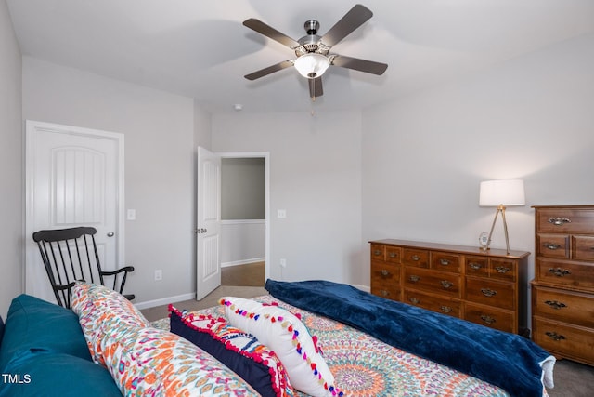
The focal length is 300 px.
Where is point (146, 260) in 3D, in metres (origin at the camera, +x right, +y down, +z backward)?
(-1.77, 0.73, -3.50)

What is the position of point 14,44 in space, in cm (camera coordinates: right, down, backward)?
(-228, -124, -241)

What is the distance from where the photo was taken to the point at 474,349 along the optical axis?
1.11m

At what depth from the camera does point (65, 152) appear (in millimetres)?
3023

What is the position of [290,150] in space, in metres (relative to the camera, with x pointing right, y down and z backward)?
(-0.09, -0.71, -4.41)

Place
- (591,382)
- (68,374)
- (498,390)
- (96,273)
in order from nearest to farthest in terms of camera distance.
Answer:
(68,374) → (498,390) → (591,382) → (96,273)

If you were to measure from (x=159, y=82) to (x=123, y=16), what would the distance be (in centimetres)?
119

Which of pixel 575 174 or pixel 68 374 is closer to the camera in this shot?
pixel 68 374

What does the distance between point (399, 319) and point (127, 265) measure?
3.11 meters

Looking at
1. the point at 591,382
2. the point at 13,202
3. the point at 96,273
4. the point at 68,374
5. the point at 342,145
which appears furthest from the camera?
the point at 342,145

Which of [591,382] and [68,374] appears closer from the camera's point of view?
[68,374]

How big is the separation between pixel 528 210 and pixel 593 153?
0.64 meters

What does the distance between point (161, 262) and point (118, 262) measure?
471mm

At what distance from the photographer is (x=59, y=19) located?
2244 millimetres

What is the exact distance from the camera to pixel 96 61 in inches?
114

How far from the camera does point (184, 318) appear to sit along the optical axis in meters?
1.08

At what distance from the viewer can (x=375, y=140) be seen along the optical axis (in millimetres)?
4133

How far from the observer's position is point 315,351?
37.4 inches

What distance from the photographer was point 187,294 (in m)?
3.82

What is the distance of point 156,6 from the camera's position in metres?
2.09

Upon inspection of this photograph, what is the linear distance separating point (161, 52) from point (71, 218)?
6.22ft

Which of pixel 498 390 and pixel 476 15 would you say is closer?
pixel 498 390

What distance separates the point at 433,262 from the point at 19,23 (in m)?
4.05
